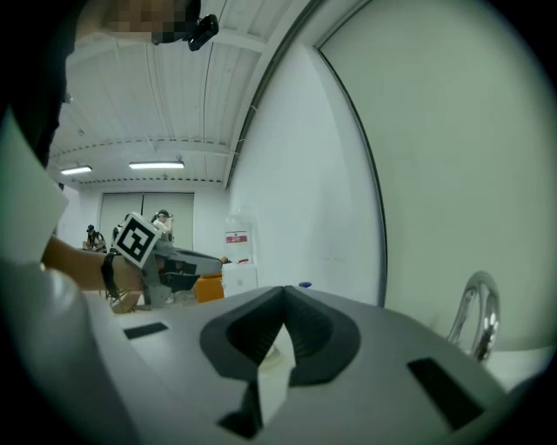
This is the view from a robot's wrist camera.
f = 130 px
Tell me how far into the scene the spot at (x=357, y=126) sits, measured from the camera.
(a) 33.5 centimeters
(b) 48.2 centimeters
b

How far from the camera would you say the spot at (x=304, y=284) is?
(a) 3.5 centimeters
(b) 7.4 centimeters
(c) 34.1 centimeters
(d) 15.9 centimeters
c

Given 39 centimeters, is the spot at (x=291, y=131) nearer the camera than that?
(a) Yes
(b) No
b

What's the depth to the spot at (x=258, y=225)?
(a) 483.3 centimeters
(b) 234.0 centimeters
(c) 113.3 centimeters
c

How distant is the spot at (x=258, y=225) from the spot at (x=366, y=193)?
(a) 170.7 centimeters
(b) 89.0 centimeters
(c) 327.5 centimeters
b

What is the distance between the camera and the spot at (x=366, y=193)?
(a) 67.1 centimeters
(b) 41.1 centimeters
b

